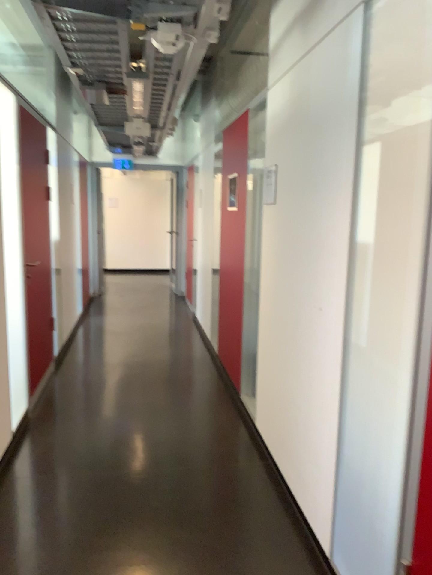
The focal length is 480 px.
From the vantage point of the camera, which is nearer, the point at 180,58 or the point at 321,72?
the point at 321,72

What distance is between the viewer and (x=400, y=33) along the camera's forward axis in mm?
1398

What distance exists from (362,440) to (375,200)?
0.81 metres

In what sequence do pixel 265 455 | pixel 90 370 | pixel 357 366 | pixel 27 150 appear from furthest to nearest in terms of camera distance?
pixel 90 370, pixel 27 150, pixel 265 455, pixel 357 366

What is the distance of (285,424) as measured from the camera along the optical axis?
247 cm

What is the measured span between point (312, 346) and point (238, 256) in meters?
1.73

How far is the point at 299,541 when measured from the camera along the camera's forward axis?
214cm

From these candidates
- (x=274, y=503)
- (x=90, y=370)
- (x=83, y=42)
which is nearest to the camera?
(x=274, y=503)

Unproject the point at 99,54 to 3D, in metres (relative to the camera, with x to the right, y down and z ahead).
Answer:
(-0.67, -1.32, 2.74)

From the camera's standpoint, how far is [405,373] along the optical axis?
135cm

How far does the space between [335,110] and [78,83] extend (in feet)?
7.30

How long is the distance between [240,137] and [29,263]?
1.81 metres

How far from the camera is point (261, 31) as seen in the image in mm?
2904

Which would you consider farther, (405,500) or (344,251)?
(344,251)

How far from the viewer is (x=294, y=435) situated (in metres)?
2.33

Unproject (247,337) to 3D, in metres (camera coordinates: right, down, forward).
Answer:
(0.21, 0.35, 3.26)

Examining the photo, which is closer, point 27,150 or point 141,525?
point 141,525

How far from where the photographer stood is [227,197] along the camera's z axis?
4.09m

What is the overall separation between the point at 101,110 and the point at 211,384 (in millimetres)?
2573

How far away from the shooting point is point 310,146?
2111 mm

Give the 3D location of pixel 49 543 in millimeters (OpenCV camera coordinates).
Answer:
(-725, 1117, 2088)

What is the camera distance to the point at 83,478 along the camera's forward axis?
2.58 metres

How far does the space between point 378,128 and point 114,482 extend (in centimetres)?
213
